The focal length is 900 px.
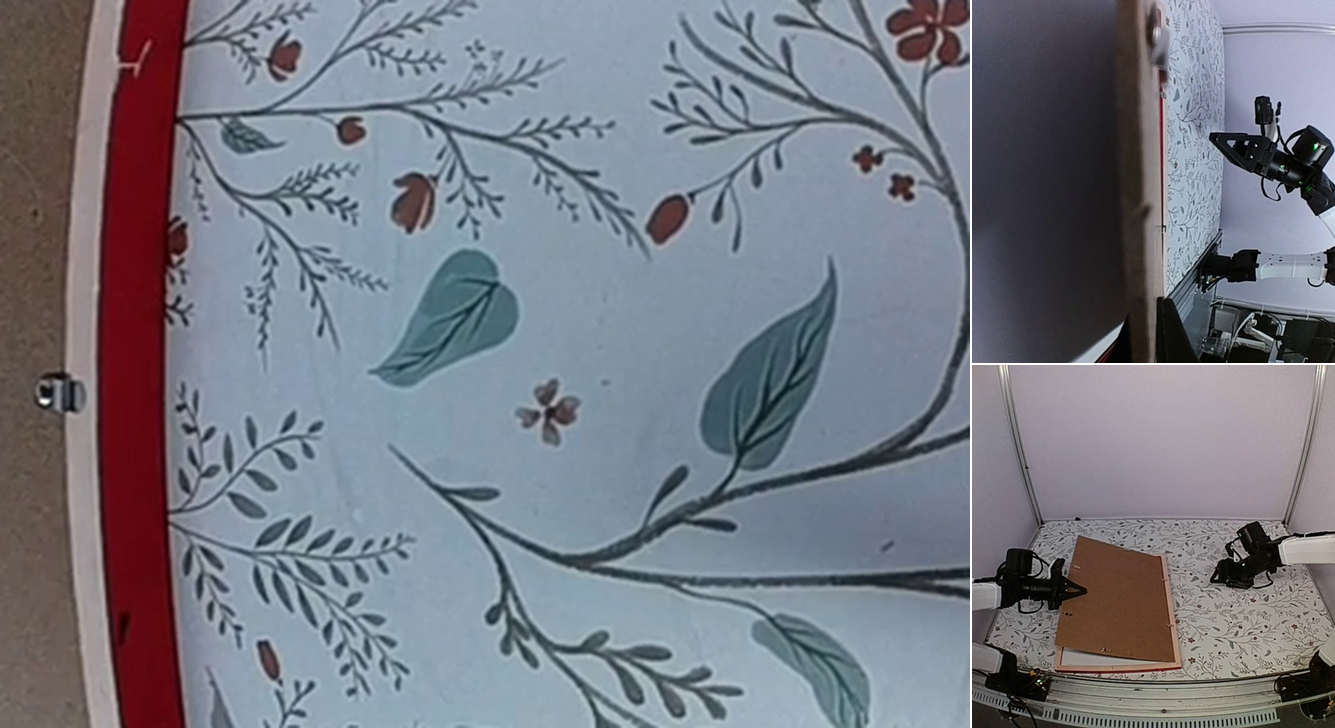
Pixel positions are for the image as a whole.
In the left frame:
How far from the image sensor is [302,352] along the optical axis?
185 millimetres

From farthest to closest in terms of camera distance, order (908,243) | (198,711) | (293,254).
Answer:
(198,711) > (293,254) > (908,243)

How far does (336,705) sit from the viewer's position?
17.9 centimetres

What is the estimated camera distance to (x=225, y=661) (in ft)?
0.660

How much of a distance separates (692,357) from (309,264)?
0.283ft

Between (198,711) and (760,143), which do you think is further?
(198,711)

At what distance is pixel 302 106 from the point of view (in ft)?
0.619

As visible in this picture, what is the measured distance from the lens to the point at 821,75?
0.125m

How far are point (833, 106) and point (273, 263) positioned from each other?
0.392 ft

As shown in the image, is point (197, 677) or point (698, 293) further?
point (197, 677)

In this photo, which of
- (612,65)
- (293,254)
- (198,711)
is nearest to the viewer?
(612,65)

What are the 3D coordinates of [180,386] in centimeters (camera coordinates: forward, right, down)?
(21.0, -7.4, 0.4)

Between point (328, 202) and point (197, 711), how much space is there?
0.129 m

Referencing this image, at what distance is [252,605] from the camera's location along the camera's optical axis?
0.638 ft

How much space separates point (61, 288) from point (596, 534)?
0.149m

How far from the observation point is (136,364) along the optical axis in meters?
0.211

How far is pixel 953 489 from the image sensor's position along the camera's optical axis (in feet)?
0.368

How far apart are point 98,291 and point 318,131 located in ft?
0.222

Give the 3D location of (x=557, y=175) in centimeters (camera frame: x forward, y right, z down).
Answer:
(15.1, 1.2, -3.2)

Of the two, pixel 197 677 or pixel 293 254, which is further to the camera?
pixel 197 677

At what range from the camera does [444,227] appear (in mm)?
164

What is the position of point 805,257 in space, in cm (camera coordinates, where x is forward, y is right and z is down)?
(12.6, 4.7, -1.6)

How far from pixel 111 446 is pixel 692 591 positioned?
0.143 m
